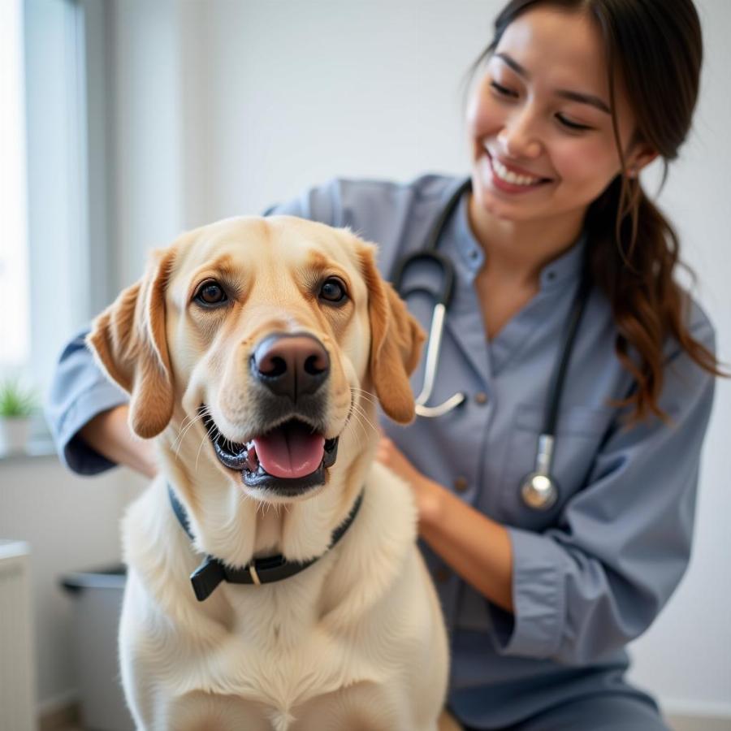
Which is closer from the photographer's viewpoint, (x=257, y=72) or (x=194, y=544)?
(x=194, y=544)

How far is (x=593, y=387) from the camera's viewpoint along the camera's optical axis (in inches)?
63.2

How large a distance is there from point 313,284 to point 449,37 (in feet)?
6.42

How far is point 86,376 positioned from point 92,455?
0.16 metres

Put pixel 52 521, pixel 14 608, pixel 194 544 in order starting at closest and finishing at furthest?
pixel 194 544, pixel 14 608, pixel 52 521

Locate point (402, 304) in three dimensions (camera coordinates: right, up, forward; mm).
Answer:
(63, 104, 1300)

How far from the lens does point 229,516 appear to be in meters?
1.10

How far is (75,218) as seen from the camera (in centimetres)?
305

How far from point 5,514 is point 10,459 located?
0.60 feet

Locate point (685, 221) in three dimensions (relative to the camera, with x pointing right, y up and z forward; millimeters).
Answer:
(1025, 462, 2459)

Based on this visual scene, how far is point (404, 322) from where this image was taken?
4.25 feet

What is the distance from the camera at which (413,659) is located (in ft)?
3.68

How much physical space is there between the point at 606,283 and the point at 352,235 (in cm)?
65

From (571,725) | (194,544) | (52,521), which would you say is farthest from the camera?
(52,521)

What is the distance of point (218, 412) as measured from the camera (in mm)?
976

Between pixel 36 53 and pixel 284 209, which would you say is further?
pixel 36 53

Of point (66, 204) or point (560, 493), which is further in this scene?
point (66, 204)

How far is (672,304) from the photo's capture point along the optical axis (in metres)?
1.54

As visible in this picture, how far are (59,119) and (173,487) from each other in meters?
2.37

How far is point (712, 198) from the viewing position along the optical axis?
242cm

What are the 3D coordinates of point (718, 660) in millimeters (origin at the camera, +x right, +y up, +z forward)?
(1140, -954, 2479)

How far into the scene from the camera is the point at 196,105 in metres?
3.09

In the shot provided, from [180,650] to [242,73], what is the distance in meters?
2.54
